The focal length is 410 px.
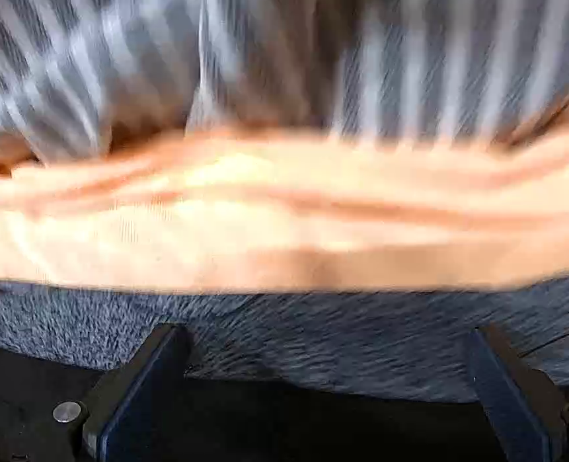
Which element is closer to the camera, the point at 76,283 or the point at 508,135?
the point at 508,135

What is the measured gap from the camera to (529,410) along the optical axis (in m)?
0.07

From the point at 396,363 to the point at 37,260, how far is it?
0.505 feet

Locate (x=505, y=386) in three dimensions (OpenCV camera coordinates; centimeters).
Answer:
(4.9, 3.6, 7.8)

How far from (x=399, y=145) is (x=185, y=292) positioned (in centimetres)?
9.0

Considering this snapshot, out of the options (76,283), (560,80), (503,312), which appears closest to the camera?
(560,80)

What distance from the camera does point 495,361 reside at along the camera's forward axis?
84 millimetres

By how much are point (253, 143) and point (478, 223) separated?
0.08m

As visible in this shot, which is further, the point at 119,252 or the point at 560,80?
the point at 119,252

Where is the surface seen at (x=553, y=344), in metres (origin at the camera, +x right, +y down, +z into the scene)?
(0.088, 0.039, 0.111)

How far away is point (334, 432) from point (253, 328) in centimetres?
4.5

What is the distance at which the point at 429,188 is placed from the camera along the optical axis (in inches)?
4.77

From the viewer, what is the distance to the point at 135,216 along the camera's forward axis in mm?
147

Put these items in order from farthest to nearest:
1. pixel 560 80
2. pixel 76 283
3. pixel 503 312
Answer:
pixel 76 283
pixel 503 312
pixel 560 80

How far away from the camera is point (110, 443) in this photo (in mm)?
70

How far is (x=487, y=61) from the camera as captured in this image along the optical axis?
88mm

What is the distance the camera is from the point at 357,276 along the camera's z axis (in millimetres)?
133

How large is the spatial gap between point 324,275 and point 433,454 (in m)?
0.07

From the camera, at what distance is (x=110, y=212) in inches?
5.86

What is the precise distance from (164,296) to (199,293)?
0.048 ft

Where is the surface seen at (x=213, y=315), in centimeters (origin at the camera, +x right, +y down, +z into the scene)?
(-2.5, 3.0, 14.2)

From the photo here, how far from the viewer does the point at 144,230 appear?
147 mm
